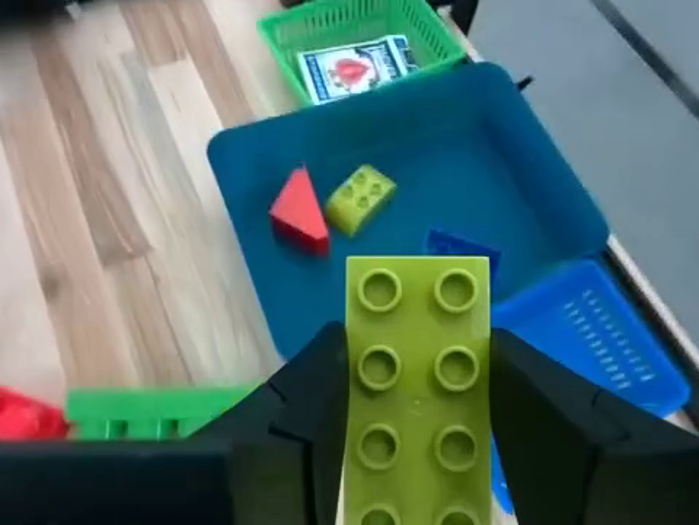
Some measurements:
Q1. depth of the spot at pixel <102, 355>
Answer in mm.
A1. About 348 mm from the camera.

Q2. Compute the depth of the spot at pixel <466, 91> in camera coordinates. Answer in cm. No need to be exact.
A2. It's about 41 cm away.

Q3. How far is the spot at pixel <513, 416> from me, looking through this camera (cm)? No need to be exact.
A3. The depth is 8 cm.

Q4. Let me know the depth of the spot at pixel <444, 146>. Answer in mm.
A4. The camera is 436 mm from the spot at pixel <444, 146>.

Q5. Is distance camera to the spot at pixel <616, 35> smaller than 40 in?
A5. Nope

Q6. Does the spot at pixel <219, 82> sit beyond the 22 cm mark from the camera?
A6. Yep

